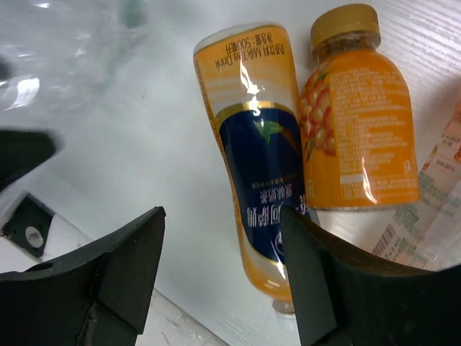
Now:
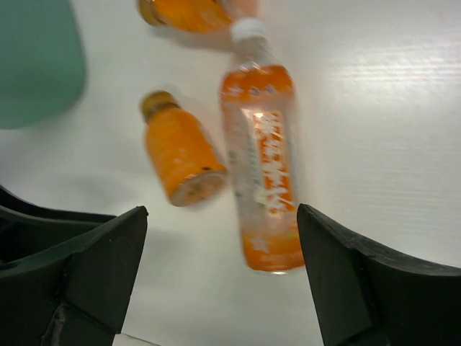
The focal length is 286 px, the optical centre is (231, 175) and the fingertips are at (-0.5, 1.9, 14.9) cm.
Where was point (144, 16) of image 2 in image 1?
out of view
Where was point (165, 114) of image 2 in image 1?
[368, 58]
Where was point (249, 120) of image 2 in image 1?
out of view
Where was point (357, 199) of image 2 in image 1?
out of view
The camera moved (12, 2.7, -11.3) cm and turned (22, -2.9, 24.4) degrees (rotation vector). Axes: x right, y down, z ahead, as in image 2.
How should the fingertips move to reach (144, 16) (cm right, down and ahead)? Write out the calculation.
Same point in image 1: out of view, so can't triangulate
Estimated depth: about 29.4 cm
Right of the camera: about -9.1 cm
Down from the camera: about -16.5 cm
From the fingertips = (right, down, depth) - fingertips = (-9.1, -16.5, 29.4) - (-0.5, 1.9, 14.9) = (-8.6, -18.4, 14.5) cm
If I closed now, would that point be between the fingertips? no
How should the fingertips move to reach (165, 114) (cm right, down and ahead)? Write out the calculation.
Same point in image 1: (368, 58)
Lens distortion: small
Without the rotation = (368, 58) rotated by (-22, 2.9, -24.4) degrees = (336, 126)
Disparity in x = 336 - 165 = 171 px
Pixels from centre = 336 - 231 = 105 px
Depth = (focal length * move right - pixels from centre * move ahead) / disparity = (286 * 12 - 105 * (-11.3)) / 171 = (3432 - (-1186.5)) / 171 = 4618.5 / 171 = 27.0 cm
Right of the camera = (x - centre x) * depth / focal length = (165 - 231) * 27.0 / 286 = -6.2 cm
Down from the camera = (y - centre y) * depth / focal length = (114 - 175) * 27.0 / 286 = -5.8 cm
From the fingertips = (right, down, depth) - fingertips = (-6.2, -5.8, 27.0) - (-0.5, 1.9, 14.9) = (-5.7, -7.7, 12.1) cm
If I closed now, would that point be between the fingertips? no
